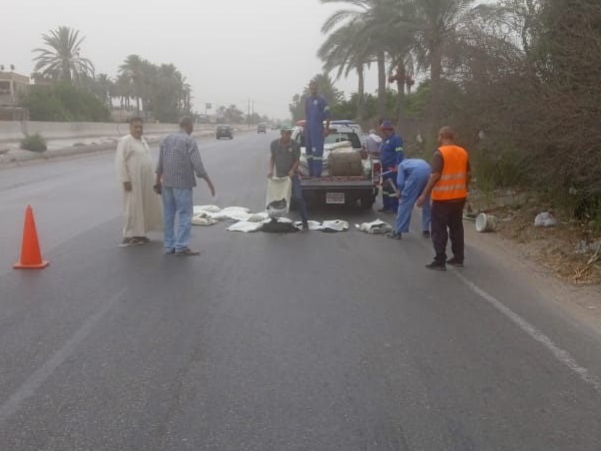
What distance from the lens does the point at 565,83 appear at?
10020mm

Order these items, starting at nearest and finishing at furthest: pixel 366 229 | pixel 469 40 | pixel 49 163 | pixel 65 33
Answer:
pixel 366 229 → pixel 469 40 → pixel 49 163 → pixel 65 33

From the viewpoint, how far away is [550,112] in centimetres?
985

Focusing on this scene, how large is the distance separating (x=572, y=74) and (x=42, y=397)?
25.8 feet

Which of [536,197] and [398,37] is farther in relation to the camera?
[398,37]

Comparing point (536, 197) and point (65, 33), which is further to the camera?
point (65, 33)

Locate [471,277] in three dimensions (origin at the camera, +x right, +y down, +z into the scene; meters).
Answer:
(1.91, 0.58, 8.18)

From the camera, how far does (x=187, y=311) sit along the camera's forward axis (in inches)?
254

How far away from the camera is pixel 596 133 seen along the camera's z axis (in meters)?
8.72

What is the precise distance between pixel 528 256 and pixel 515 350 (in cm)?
452

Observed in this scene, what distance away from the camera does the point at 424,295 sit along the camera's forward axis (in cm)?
719

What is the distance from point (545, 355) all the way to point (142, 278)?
4256 mm

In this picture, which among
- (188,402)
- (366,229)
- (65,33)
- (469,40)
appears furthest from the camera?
(65,33)

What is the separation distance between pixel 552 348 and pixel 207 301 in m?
3.06

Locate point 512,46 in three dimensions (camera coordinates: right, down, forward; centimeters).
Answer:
(381, -321, 1311)

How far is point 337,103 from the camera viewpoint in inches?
2218

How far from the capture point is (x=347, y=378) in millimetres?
4762

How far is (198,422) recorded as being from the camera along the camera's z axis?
408cm

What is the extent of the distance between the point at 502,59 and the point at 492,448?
1036 cm

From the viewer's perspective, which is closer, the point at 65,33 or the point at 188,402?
the point at 188,402

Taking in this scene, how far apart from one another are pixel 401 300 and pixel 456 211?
6.89 feet

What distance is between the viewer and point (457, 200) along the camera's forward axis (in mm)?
8655

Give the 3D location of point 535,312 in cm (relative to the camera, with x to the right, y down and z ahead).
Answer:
(214, 79, 666)
